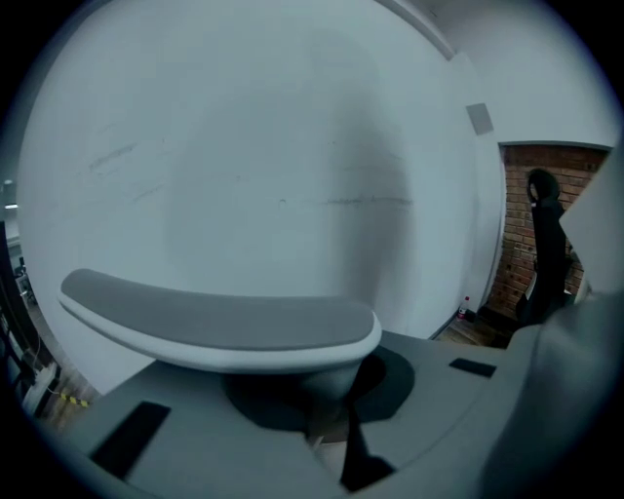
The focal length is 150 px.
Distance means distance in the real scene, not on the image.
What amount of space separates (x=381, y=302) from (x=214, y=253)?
44.3cm

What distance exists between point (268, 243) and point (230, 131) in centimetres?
21.3

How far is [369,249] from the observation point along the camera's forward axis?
345mm

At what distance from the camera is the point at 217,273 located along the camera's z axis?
23.5 centimetres

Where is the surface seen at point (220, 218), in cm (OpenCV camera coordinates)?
(-15.5, -5.0, 22.2)

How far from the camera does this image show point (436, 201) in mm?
426

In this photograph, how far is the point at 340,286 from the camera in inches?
13.20

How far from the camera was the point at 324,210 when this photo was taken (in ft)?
0.94

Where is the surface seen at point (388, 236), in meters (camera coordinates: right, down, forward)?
(0.200, -0.032, 0.363)

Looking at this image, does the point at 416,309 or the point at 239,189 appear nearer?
the point at 239,189

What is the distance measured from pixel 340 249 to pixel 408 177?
11.63 inches

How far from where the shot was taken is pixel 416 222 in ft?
1.31

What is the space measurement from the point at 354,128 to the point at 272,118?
0.18 meters

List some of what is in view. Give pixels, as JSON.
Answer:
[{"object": "pan handle", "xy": [219, 321]}]

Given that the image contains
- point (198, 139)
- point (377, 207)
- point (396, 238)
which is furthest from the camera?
point (396, 238)

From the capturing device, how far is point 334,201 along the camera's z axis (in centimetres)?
29.0

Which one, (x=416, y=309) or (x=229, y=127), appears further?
(x=416, y=309)

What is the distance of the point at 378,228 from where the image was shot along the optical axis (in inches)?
13.61
